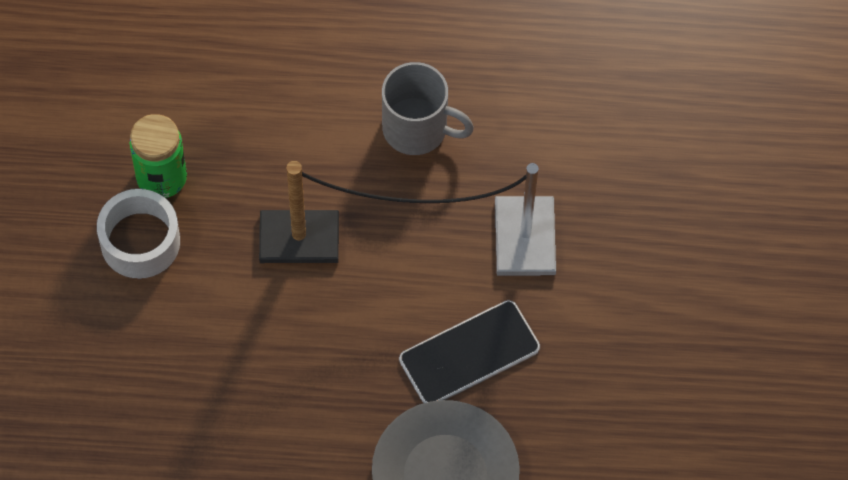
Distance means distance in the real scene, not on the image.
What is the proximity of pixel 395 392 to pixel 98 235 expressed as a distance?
0.395 metres

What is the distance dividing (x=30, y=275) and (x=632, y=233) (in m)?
0.719

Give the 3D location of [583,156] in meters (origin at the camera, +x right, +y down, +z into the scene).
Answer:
(0.194, -0.101, 3.333)

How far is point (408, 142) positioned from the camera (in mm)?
3302

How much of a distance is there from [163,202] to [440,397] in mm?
402

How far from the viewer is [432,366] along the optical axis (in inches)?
126.33

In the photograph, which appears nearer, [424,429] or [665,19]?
[424,429]

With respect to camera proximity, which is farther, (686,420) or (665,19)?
(665,19)

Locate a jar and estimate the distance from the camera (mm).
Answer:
[158,155], 3201 mm

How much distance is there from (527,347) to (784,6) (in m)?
0.568

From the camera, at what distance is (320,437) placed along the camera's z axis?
317.9 cm

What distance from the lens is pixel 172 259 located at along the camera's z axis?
326.3 cm

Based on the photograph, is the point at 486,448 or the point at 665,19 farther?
the point at 665,19

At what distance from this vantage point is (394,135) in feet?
10.833

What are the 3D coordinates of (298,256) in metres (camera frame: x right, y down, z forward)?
(-0.149, 0.020, 3.258)

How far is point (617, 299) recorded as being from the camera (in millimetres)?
3255

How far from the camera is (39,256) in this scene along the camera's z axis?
3.270 meters

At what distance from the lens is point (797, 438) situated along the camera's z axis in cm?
318.5
